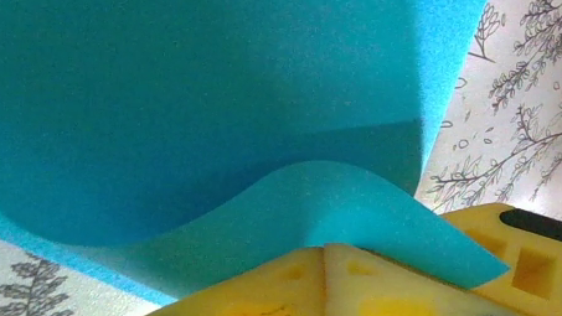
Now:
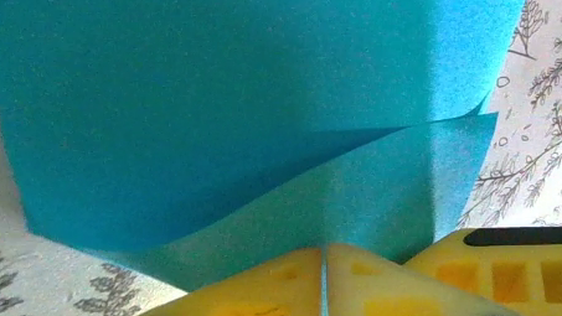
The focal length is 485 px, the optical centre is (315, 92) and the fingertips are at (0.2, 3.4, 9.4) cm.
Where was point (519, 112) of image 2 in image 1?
[479, 114]
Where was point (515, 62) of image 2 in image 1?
[472, 64]
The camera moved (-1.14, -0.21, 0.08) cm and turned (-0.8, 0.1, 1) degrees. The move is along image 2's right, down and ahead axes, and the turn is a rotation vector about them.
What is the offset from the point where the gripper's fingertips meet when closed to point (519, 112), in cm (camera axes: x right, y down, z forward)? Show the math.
In image 1: (479, 114)
Lens distortion: small
With the camera's turn undone = (479, 114) rotated by (0.8, -0.1, -1) degrees = (478, 104)
Parallax in x = 478 - 519 = -41 px
Pixels from centre = 478 - 315 = 163 px
Depth = (focal length * move right - pixels from centre * move ahead) / parallax = (485 * (-1.14) - 163 * 0.08) / (-41) = (-552.9 - 13.04) / (-41) = -565.94 / (-41) = 13.8 cm
Right of the camera = (x - centre x) * depth / focal length = (519 - 315) * 13.8 / 485 = 5.8 cm
Down from the camera = (y - centre y) * depth / focal length = (112 - 92) * 13.8 / 485 = 0.6 cm
From the fingertips = (right, down, depth) - fingertips = (5.8, 0.6, 13.8) - (0.2, 3.4, 9.4) = (5.6, -2.8, 4.4) cm
Between the fingers? no
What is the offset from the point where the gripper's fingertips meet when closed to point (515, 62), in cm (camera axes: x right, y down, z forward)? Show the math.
In image 1: (472, 64)
Lens distortion: small
With the camera's turn undone = (472, 64) rotated by (0.8, -0.1, -1) degrees = (471, 54)
Parallax in x = 471 - 515 = -44 px
Pixels from centre = 471 - 315 = 156 px
Depth = (focal length * move right - pixels from centre * move ahead) / parallax = (485 * (-1.14) - 156 * 0.08) / (-44) = (-552.9 - 12.48) / (-44) = -565.38 / (-44) = 12.8 cm
Right of the camera = (x - centre x) * depth / focal length = (515 - 315) * 12.8 / 485 = 5.3 cm
Down from the camera = (y - centre y) * depth / focal length = (62 - 92) * 12.8 / 485 = -0.8 cm
From the fingertips = (right, down, depth) - fingertips = (5.3, -0.8, 12.8) - (0.2, 3.4, 9.4) = (5.1, -4.2, 3.4) cm
Between the fingers? no
